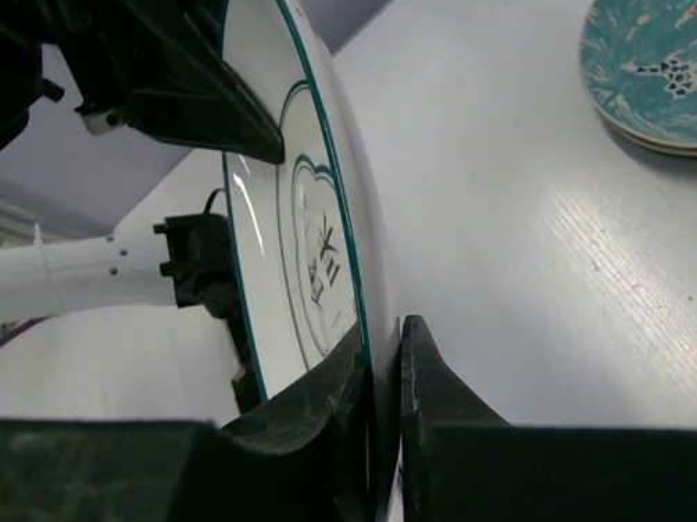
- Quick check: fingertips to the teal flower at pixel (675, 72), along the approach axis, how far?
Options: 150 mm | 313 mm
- 313 mm
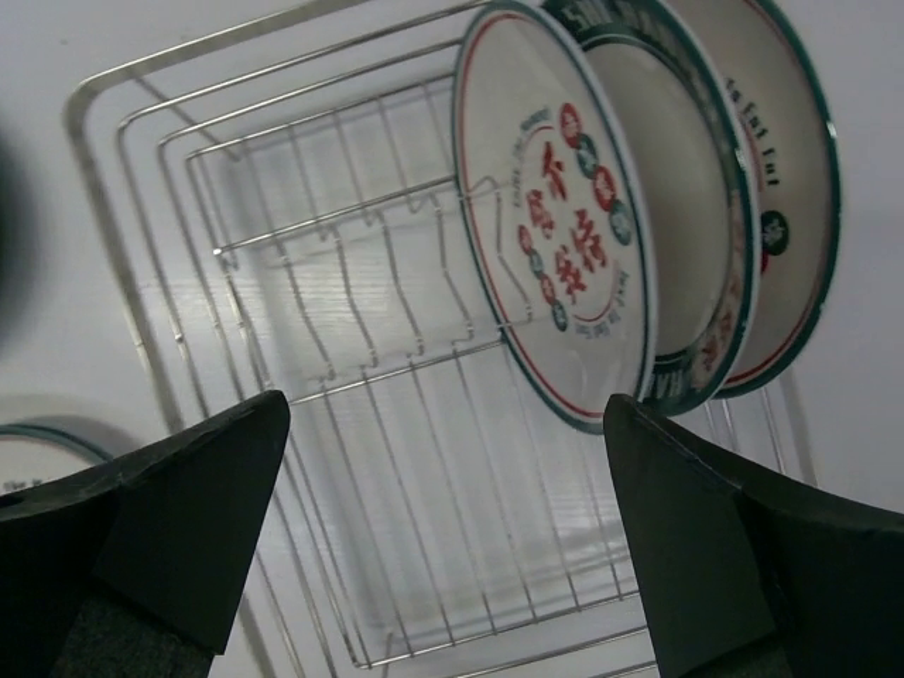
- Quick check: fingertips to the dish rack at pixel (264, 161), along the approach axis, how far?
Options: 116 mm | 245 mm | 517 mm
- 245 mm
